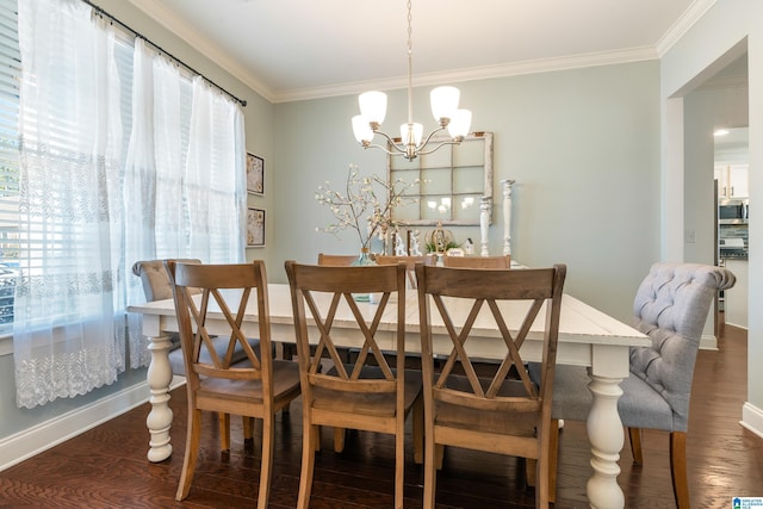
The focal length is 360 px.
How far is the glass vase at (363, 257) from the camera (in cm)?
183.3
